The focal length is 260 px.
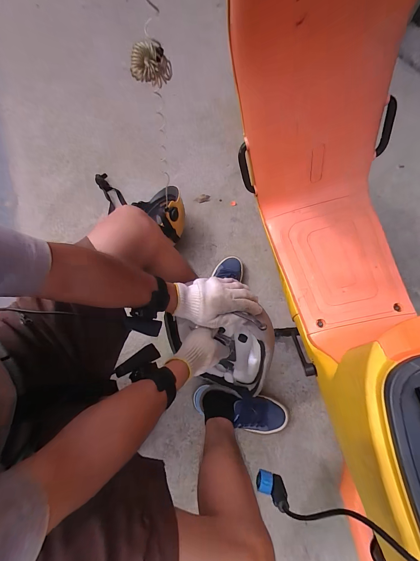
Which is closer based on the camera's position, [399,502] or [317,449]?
[399,502]

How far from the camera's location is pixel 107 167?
1.052 metres

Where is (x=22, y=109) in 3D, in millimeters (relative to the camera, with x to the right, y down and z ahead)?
(-839, -768, 1162)

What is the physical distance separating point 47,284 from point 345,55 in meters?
0.616

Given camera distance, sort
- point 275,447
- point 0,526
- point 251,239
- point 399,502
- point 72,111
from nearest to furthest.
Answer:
point 0,526
point 399,502
point 275,447
point 251,239
point 72,111

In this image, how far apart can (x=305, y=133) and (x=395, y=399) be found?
0.544 m

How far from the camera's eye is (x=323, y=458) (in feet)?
2.412

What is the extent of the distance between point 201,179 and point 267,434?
924 mm

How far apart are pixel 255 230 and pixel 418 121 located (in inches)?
37.15

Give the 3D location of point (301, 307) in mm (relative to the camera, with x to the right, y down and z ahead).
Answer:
(223, 66, 630)

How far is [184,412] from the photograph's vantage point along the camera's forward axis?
2.473ft

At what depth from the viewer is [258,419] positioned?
0.690 metres

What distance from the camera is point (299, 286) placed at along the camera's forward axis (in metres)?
0.639

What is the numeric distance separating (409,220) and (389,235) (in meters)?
0.145

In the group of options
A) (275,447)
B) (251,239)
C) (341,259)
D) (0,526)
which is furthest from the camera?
(251,239)

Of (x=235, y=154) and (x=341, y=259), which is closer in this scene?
(x=341, y=259)

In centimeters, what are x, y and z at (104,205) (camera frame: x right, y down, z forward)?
(-40.5, -28.6, 99.3)

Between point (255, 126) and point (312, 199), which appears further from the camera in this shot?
point (312, 199)

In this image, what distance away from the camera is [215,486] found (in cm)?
44.6

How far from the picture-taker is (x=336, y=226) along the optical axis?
0.666 meters

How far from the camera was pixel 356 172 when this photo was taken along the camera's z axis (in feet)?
2.131

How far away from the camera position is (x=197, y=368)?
1.608ft

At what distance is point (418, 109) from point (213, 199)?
1.044 meters
